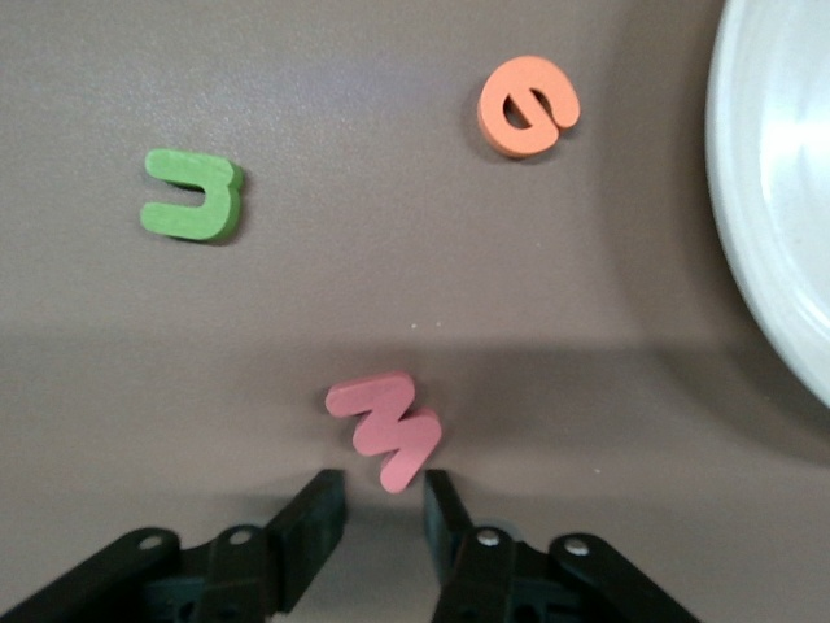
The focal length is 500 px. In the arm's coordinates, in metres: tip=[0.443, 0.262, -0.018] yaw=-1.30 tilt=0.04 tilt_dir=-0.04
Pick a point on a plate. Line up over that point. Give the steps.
Plate: pixel (768, 107)
Where the gripper would land: (385, 496)
Offset right in the image ~ 0.106 m
Offset up in the image ~ 0.116 m
Image right, in the arm's axes = (cos(yaw), sin(yaw)) = (cos(-1.30), sin(-1.30)) = (0.267, -0.964)
Image up, in the arm's axes = (-sin(yaw), cos(yaw)) = (0.964, 0.267)
Move = offset right * image right + offset up * image up = 0.106 * (0.267, -0.964) + 0.116 * (0.964, 0.267) = (0.140, -0.071) m
Target = tip + move = (0.443, 0.262) + (0.140, -0.071) = (0.583, 0.191) m
Distance to move = sqrt(0.140**2 + (-0.071)**2) = 0.157 m
Lined up before moving (within 0.02 m)? 0.157 >= 0.02, so no
